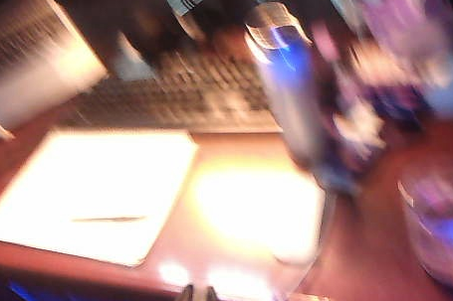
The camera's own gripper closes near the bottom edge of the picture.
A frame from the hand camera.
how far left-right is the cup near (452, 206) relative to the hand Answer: right 21.7cm
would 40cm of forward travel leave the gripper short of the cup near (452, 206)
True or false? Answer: false
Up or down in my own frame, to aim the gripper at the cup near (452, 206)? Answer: down
